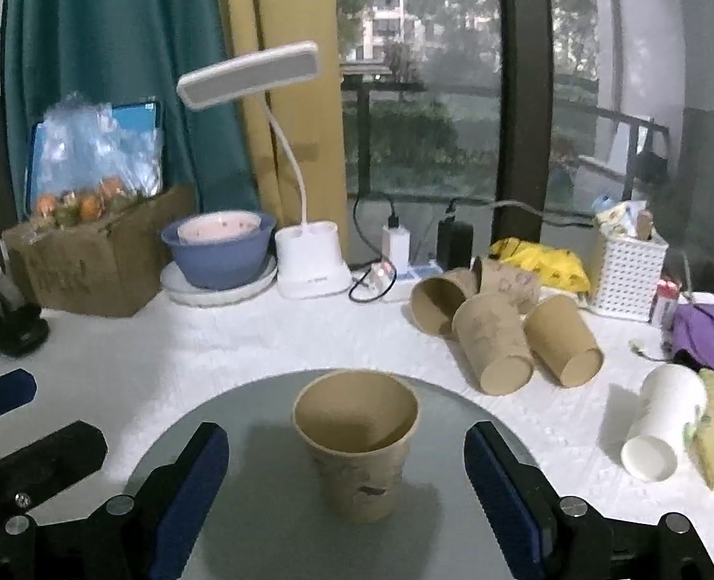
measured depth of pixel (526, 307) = 467 millimeters
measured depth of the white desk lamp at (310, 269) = 565 millimeters
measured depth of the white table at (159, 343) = 427 millimeters
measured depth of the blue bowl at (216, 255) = 490 millimeters
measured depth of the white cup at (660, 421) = 224 millimeters
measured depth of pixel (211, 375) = 379 millimeters
